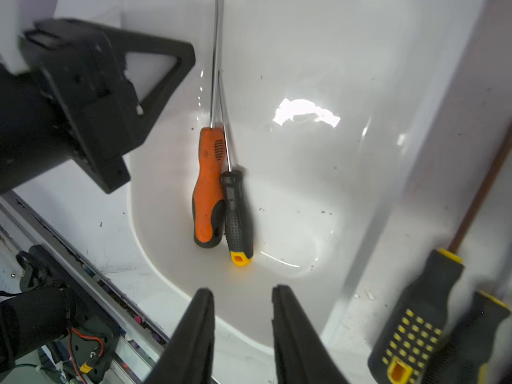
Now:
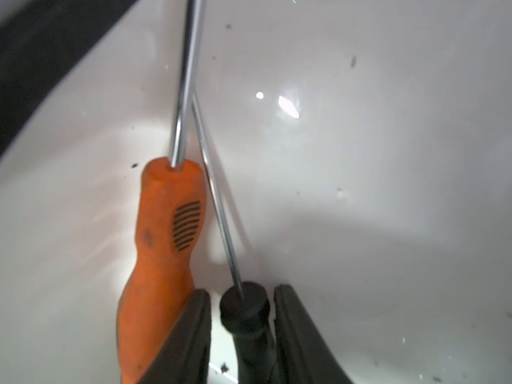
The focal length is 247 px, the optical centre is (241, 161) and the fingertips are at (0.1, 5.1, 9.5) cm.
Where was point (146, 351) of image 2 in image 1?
[209, 206]
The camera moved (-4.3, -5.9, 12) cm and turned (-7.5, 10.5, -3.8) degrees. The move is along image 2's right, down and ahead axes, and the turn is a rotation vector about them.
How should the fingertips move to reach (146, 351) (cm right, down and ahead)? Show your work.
Same point in image 1: (209, 206)
Lens distortion: small
Corrected for the turn = (209, 206) rotated by (7.5, -10.5, 3.8) degrees = (160, 171)
Parallax in y = 171 − 351 = -180 px
Pixels from centre = 171 − 161 = 10 px
Depth = (focal length × move down − pixels from centre × move ahead) ÷ parallax = (247 × (-5.9) − 10 × 12) ÷ (-180) = (-1457.3 − 120) ÷ (-180) = -1577.3 ÷ (-180) = 8.8 cm
Right of the camera ≈ -3.4 cm
Down from the camera ≈ 6.3 cm
Offset = (right, down, depth) − fingertips = (-3.4, 6.3, 8.8) − (0.1, 5.1, 9.5) = (-3.5, 1.2, -0.7) cm
Between the fingers? maybe
